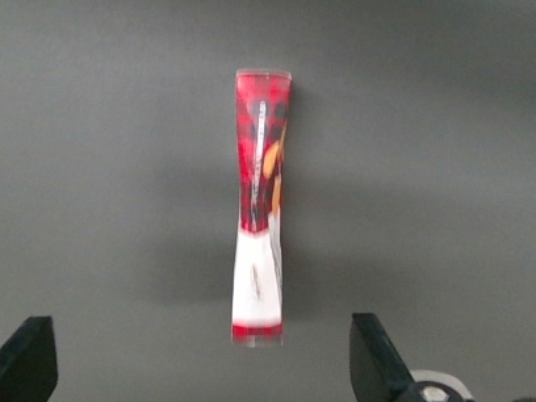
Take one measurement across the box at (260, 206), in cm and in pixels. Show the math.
Real span ≈ 20.4 cm
Edge pixels: (259, 337), (263, 71)
Span in the image = √((263 − 259)² + (337 − 71)²) = 266 px
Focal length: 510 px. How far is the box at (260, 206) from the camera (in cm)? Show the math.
Distance from the camera = focal length × real span ÷ span in the image = 510 × 20.4 ÷ 266 = 39.1 cm
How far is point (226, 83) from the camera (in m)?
0.479
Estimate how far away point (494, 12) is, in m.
0.467
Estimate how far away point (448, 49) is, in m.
0.472
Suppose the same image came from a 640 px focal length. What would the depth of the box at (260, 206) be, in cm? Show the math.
Distance from the camera = focal length × real span ÷ span in the image = 640 × 20.4 ÷ 266 = 49.1 cm
